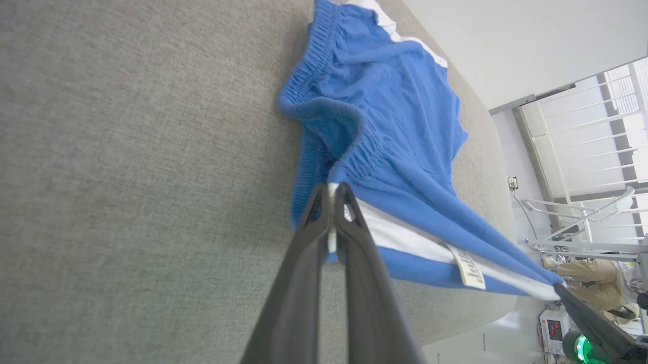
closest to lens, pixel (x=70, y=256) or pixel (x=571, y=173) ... pixel (x=70, y=256)
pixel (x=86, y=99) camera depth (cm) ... 11
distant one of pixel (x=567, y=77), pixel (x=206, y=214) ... pixel (x=567, y=77)
